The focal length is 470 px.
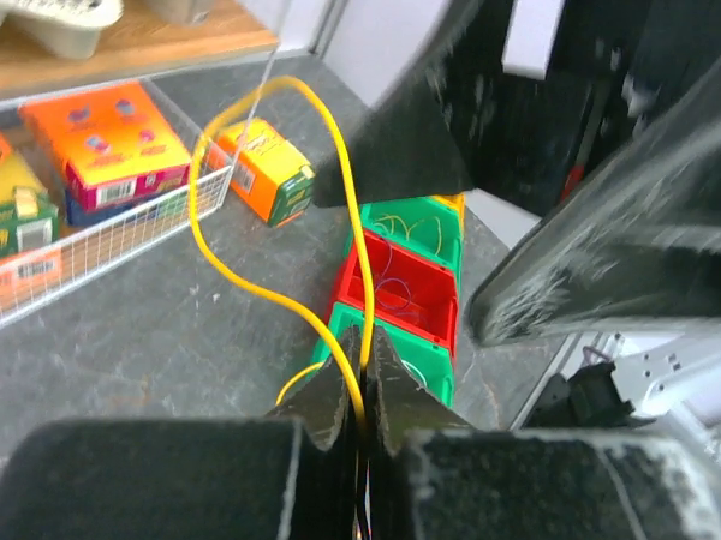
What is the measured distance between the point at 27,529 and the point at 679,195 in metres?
0.123

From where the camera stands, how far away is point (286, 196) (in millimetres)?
581

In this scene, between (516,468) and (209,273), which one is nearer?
(516,468)

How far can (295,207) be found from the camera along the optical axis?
624mm

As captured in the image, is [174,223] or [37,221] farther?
[174,223]

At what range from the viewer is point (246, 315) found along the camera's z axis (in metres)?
0.534

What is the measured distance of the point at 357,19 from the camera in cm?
89.9

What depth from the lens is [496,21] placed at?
17.3 cm

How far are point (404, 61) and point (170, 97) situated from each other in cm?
42.6

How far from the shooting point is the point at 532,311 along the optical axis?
0.101 meters

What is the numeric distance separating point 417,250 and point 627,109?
1.464 ft

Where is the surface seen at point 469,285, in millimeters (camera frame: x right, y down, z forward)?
(170, 24, 733)

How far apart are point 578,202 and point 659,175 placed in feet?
0.054

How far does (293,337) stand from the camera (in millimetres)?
543

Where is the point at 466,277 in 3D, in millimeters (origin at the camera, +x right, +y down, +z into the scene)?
(168, 13, 742)

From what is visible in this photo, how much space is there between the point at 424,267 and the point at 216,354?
0.271m

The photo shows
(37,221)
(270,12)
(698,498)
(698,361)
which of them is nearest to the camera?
(698,498)

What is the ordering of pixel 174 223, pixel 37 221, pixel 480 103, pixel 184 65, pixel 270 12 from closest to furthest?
pixel 480 103, pixel 184 65, pixel 37 221, pixel 174 223, pixel 270 12

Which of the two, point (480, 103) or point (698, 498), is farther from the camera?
point (480, 103)

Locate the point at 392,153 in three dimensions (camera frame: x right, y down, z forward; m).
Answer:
(0.012, -0.043, 0.175)

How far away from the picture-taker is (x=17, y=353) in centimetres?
41.4

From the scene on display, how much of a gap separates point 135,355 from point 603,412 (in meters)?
0.502

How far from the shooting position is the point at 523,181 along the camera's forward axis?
183 mm
